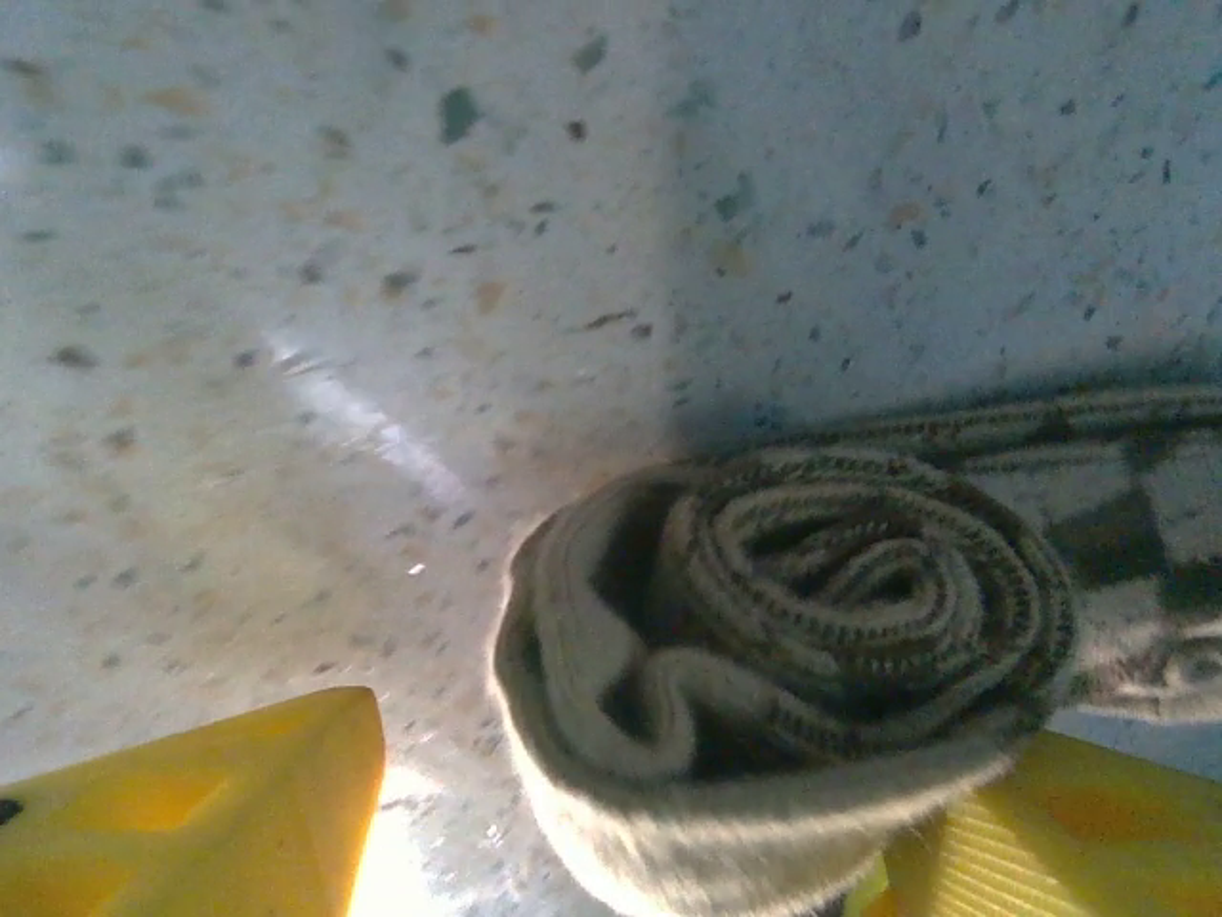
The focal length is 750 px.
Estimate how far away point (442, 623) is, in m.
0.101
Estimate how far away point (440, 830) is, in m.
0.141
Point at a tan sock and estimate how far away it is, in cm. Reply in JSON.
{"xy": [800, 631], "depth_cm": 7.2}
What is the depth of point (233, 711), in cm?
10.2
